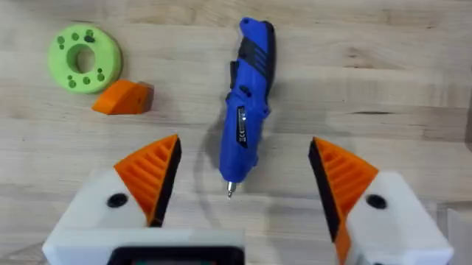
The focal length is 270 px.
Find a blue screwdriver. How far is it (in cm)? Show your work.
Pixel: (253, 68)
Opposite edges: (238, 183), (258, 21)
Apparent size = √((258 − 238)² + (183 − 21)²) = 163 px
True size ≈ 19.8 cm
Distance = focal length × true size / apparent size = 270 × 19.8 / 163 = 32.8 cm
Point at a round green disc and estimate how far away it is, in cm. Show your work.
Pixel: (81, 36)
Opposite edges: (48, 58), (121, 58)
Apparent size = 121 − 48 = 73 px
True size ≈ 9.1 cm
Distance = focal length × true size / apparent size = 270 × 9.1 / 73 = 33.7 cm
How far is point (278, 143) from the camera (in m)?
0.366
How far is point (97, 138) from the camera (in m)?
0.372
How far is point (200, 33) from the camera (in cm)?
35.9
